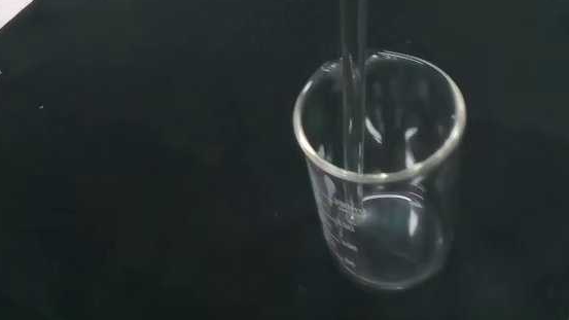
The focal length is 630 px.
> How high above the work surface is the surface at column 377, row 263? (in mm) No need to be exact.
23 millimetres
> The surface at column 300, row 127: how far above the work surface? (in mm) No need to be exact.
97 millimetres
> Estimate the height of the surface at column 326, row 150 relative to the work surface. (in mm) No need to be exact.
65 millimetres
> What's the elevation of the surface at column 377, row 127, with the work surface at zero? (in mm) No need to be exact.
58 millimetres
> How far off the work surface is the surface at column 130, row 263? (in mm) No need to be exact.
0 millimetres
